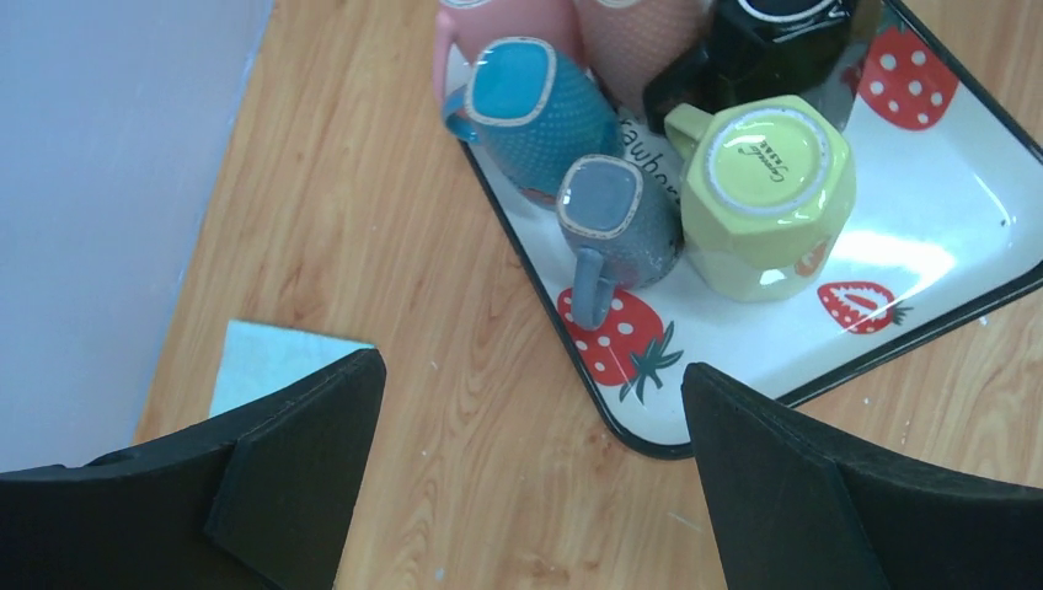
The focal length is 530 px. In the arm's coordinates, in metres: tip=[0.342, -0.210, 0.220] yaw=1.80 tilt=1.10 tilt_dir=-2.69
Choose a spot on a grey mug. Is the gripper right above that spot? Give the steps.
Grey mug: at (613, 213)
Where the gripper would land: (659, 384)
Error right in the picture ≈ -0.006 m
Error up in the picture ≈ 0.081 m
Picture right, in the arm's axes = (cos(yaw), sin(yaw)) = (cos(1.80), sin(1.80)) = (-0.227, 0.974)
Picture up, in the arm's axes = (-sin(yaw), cos(yaw)) = (-0.974, -0.227)
Move = error right * picture right + error up * picture up = -0.006 * (-0.227, 0.974) + 0.081 * (-0.974, -0.227) = (-0.078, -0.024) m
Goal = tip + move = (0.342, -0.210) + (-0.078, -0.024) = (0.264, -0.234) m
Length of the move = sqrt((-0.078)^2 + (-0.024)^2) = 0.082 m
Lined up (within 0.02 m)? 0.082 >= 0.02, so no
